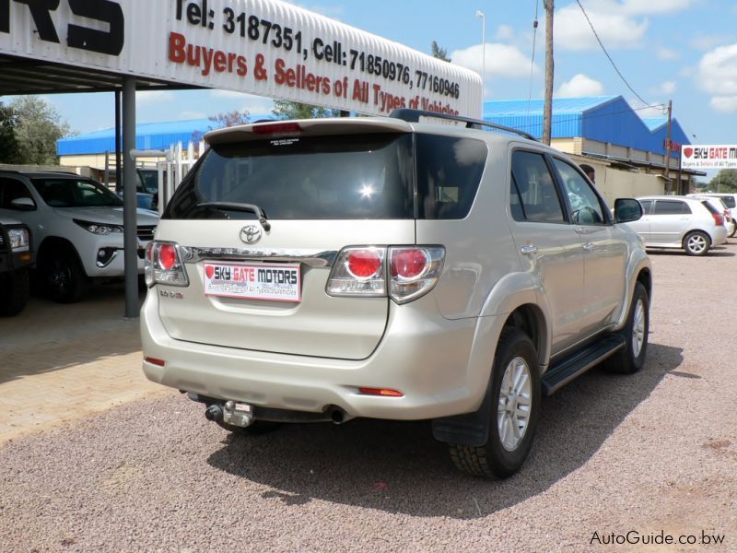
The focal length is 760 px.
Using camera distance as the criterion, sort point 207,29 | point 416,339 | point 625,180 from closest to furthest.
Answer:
point 416,339, point 207,29, point 625,180

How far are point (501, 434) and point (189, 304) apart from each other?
69.6 inches

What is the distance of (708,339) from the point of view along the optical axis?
8359 millimetres

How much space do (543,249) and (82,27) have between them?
5773mm

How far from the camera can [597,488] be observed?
4.02 meters

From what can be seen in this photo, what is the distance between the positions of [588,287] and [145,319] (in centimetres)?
299

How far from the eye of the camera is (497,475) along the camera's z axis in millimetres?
3994

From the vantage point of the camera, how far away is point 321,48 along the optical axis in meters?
11.9

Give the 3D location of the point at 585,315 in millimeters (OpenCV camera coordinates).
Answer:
(1513, 273, 5324)

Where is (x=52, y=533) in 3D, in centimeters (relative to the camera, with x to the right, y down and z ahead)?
(-145, 118, 352)

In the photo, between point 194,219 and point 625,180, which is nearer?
point 194,219

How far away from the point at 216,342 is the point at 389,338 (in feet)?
3.19

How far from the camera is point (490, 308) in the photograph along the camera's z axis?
3.78 m

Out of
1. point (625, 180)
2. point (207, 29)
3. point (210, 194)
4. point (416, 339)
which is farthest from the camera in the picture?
point (625, 180)

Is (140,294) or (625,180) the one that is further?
(625,180)

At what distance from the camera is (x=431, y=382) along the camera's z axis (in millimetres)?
3477

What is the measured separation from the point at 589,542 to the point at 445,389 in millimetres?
925

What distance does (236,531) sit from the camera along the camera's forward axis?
139 inches

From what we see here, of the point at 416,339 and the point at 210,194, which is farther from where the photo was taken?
the point at 210,194

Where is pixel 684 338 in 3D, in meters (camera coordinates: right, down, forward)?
(3.47, 0.68, 8.41)

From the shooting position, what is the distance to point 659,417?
5.30 metres

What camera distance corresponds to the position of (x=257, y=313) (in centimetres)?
372

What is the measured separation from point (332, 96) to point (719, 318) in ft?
21.8
